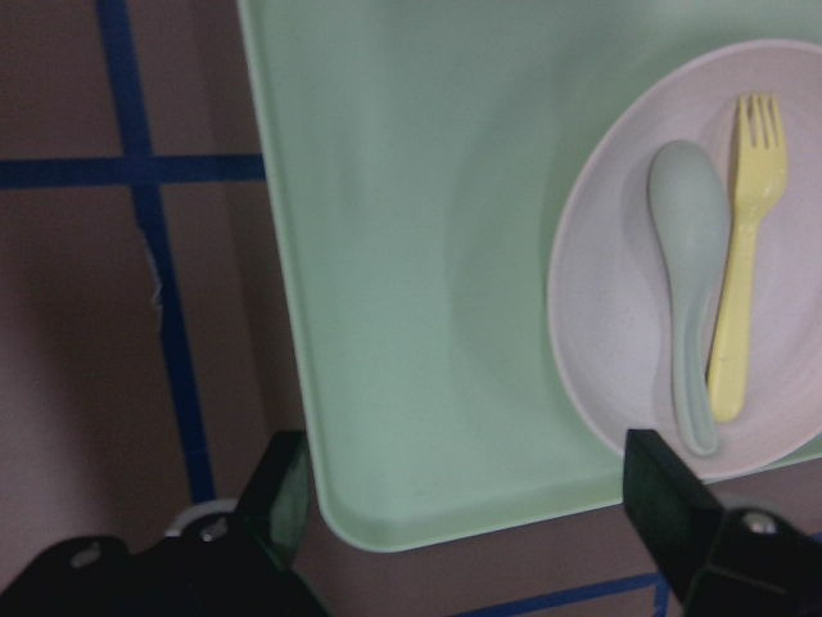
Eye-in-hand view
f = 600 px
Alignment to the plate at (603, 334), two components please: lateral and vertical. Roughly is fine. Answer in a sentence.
Centering the claw on the plate means moving it 7 cm right and 0 cm up.
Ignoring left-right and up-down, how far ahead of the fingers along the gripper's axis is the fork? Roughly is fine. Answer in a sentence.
The forward offset of the fork from the gripper's fingertips along the gripper's pointing direction is 14 cm.
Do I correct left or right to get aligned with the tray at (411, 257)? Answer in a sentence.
For alignment with the tray, the direction of travel is left.
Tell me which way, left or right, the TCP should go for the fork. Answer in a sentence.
Horizontally, the fork is offset from the gripper to the right.
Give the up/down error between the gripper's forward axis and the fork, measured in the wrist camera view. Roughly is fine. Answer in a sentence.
For the arm to point straight at the fork, its up/down shift in the gripper's own frame is 3 cm up.
